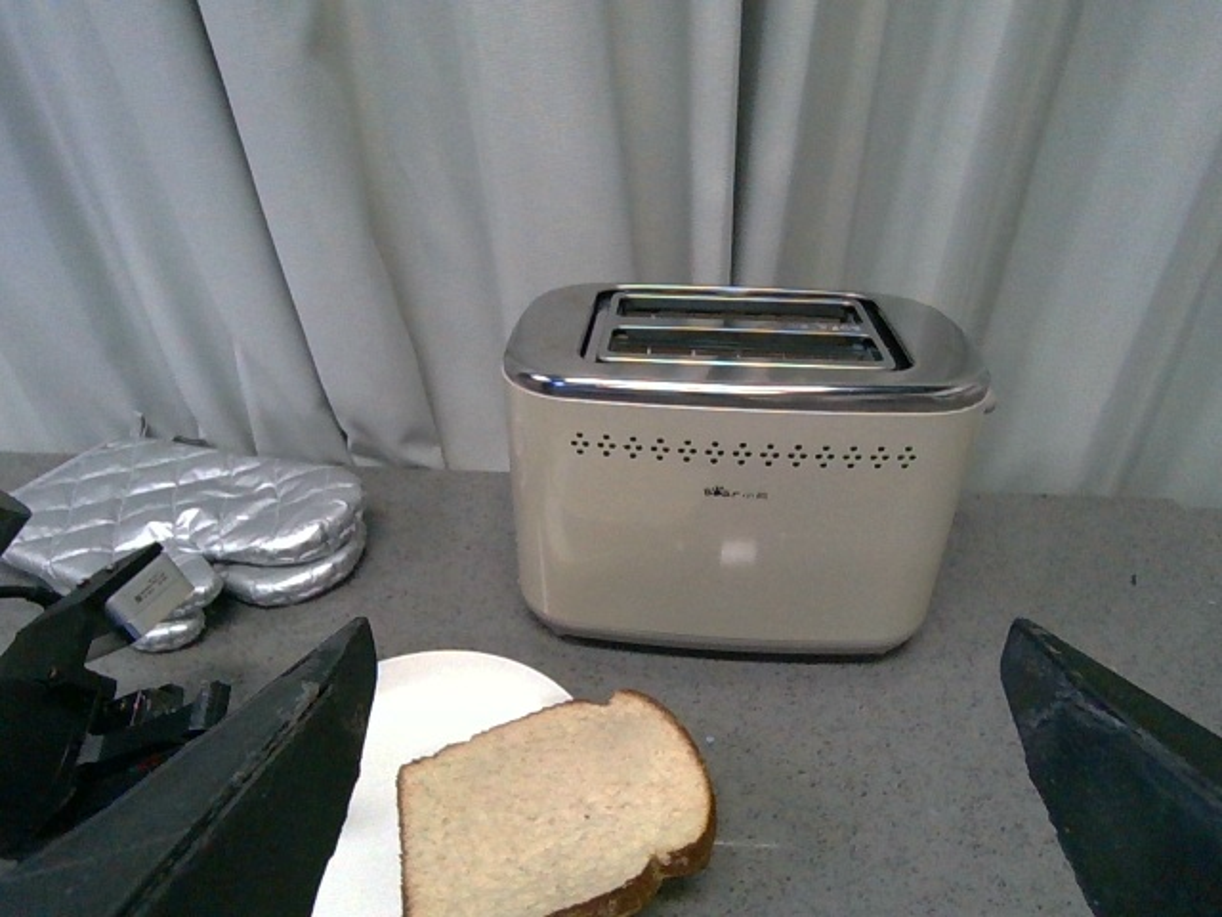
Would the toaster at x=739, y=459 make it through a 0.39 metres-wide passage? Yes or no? yes
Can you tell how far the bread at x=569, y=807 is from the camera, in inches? The depth is 13.4 inches.
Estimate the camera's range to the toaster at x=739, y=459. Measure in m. Maybe 0.379 metres.
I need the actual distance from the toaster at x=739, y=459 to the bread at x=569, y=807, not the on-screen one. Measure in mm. Best guess: 181 millimetres.
